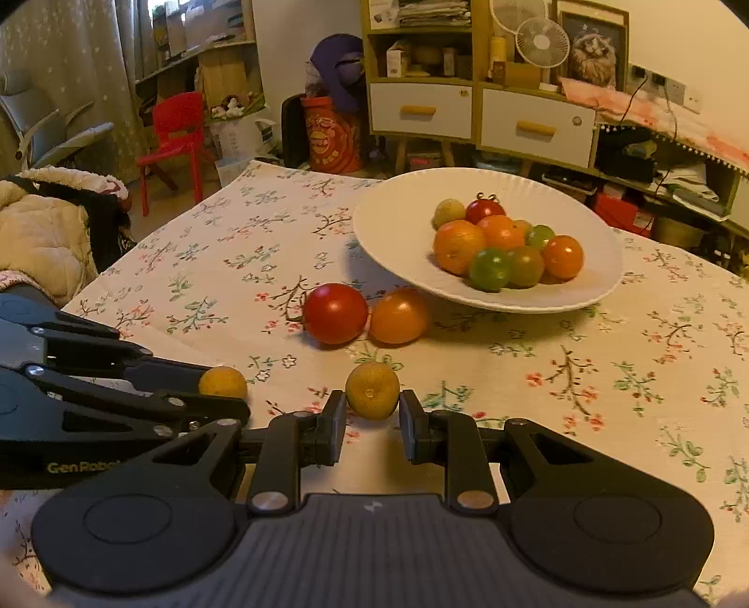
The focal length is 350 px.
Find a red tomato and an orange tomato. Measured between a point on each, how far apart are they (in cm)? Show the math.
Red tomato: at (335, 312), depth ≈ 20.0 cm
Orange tomato: at (398, 315), depth ≈ 19.9 cm
Gap in the image plane ≈ 3.6 cm
Depth gap = 20.0 - 19.9 = 0.1 cm
Total distance = √(gap in the image plane² + depth gap²) = √(3.6² + 0.1²) = 3.6 cm
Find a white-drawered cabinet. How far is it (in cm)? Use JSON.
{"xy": [534, 126], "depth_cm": 84.4}
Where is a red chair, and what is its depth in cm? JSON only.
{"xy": [175, 136], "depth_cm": 130.0}
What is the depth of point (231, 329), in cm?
23.2
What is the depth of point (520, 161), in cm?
97.9
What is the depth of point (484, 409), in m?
0.168
